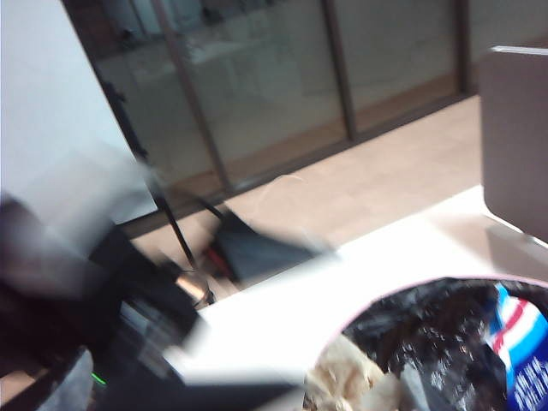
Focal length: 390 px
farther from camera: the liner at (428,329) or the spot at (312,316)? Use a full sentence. When the liner at (428,329) and the spot at (312,316) are compared by camera distance, the farther is the spot at (312,316).
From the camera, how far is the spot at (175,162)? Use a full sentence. From where the picture was taken, the spot at (175,162) is about 273.3 centimeters away.
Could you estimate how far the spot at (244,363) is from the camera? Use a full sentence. The camera's distance to the spot at (244,363) comes out to 66.0 centimeters.
